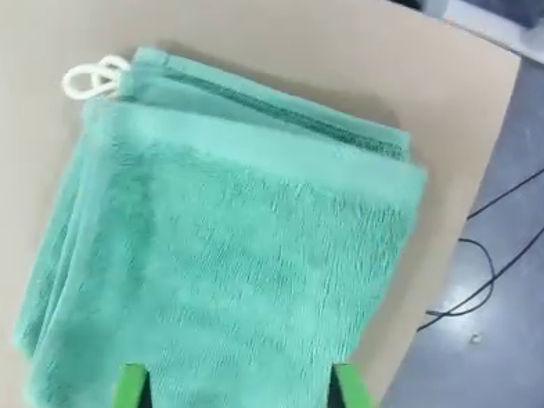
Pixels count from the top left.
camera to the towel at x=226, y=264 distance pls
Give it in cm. 24.7 cm
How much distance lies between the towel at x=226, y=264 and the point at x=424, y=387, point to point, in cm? 112.4 cm
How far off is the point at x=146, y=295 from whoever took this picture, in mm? 252 mm
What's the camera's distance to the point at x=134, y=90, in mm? 266 mm
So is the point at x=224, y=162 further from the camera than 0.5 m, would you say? nope
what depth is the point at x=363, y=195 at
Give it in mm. 227 mm
